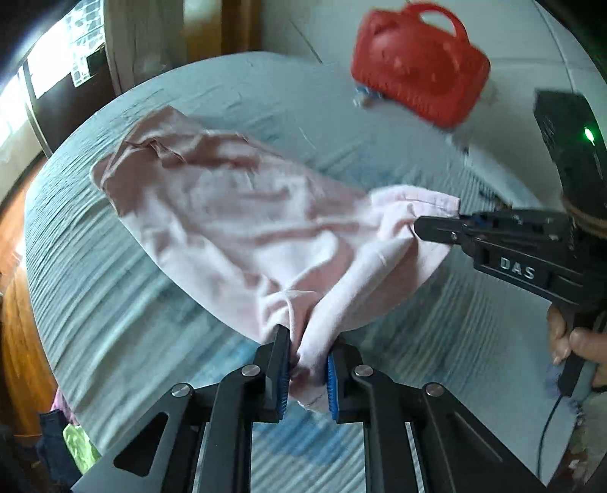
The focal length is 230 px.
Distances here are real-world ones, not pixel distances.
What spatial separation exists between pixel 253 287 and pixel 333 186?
146 mm

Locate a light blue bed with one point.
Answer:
[114, 303]

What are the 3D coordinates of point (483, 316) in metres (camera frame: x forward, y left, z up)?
(0.210, -0.211, -0.069)

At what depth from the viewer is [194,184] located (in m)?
0.228

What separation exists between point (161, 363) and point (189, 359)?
0.095 feet

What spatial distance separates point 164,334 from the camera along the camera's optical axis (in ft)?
0.563

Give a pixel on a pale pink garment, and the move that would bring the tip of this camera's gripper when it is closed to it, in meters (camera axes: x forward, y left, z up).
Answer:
(235,224), offset (0.085, 0.066, 0.067)

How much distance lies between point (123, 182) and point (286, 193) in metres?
0.206

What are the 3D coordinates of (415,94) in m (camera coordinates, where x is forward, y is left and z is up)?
(0.390, -0.252, 0.373)

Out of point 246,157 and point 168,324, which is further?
point 246,157

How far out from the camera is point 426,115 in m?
0.414

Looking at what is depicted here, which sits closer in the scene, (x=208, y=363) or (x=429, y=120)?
(x=208, y=363)

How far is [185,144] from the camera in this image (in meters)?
0.240

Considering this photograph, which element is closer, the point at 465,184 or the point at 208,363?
the point at 208,363

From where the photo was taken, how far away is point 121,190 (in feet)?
0.682

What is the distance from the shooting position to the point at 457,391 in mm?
168

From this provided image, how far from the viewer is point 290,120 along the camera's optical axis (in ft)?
1.125

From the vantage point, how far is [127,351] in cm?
15.7

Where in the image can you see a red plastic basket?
[417,61]

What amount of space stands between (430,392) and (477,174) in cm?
46.6
